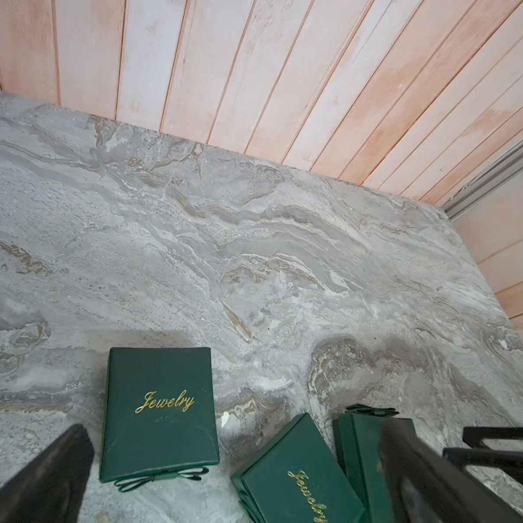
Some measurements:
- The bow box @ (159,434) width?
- 8.2 centimeters
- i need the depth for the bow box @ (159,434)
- 21.4 centimeters
